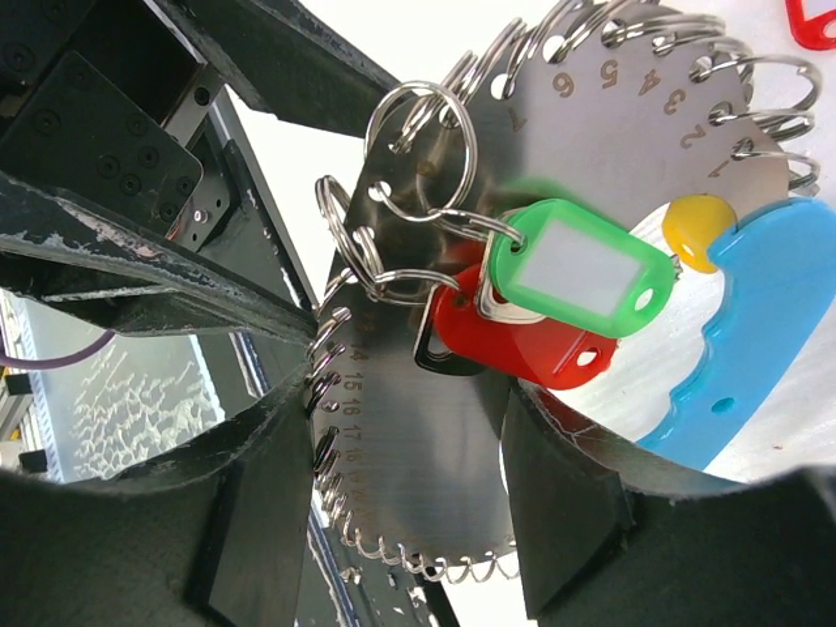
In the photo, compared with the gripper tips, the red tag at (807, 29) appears higher.
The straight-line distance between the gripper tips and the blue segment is 94mm.
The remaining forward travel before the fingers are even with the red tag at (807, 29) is 95mm.
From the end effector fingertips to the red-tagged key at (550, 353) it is 47mm.
